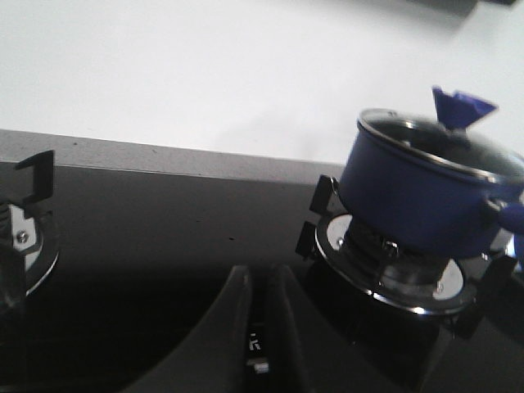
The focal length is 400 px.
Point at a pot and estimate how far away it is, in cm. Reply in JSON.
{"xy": [435, 187], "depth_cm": 33.7}
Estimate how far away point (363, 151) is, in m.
0.386
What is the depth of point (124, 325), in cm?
29.8
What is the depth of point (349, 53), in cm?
62.0
